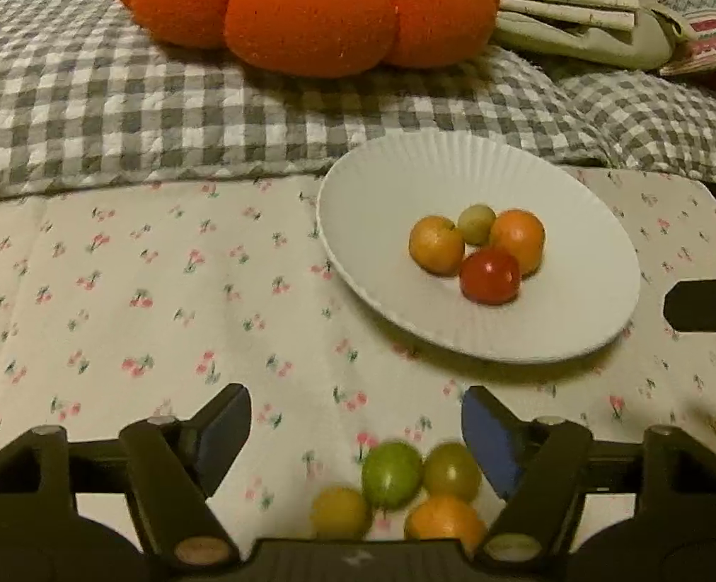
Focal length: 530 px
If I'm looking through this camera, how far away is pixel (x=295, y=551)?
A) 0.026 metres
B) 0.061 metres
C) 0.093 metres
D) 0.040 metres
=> B
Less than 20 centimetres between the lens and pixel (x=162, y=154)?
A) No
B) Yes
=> A
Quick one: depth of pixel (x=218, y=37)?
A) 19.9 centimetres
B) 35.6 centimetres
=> B
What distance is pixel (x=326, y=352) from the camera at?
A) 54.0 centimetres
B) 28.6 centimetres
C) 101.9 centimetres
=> B
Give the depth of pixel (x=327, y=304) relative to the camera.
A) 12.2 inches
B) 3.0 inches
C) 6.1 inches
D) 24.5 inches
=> A
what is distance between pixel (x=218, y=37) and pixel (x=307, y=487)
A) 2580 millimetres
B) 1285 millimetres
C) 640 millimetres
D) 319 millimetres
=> D
